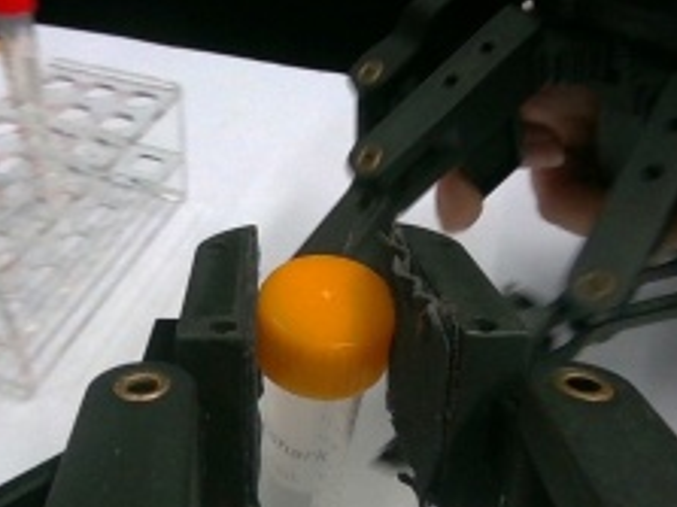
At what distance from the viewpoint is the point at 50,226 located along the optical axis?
0.25 m

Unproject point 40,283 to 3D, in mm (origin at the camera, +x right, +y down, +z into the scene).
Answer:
(-135, 14, 286)

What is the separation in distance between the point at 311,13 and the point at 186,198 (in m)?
0.69

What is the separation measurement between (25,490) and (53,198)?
21.5cm

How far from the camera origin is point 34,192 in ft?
0.85

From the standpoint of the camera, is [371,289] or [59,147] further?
[59,147]

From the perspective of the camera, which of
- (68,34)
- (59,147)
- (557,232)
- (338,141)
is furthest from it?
(68,34)

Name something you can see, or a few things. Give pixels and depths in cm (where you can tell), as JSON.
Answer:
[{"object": "orange cap", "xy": [326, 326], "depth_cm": 8.9}, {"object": "clear tube", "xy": [305, 481]}]

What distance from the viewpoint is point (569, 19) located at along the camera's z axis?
0.480 feet

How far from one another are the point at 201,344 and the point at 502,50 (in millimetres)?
106

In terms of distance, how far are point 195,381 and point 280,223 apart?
0.30m

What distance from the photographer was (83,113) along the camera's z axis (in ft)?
1.02

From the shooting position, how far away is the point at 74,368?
0.28 meters

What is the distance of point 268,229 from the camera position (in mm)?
364

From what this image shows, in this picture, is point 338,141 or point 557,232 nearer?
point 557,232

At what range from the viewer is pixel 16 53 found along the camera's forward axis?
0.948ft

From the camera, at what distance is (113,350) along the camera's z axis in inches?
11.33

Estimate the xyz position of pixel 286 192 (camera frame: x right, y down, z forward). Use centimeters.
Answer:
(-3.2, -3.6, 39.2)
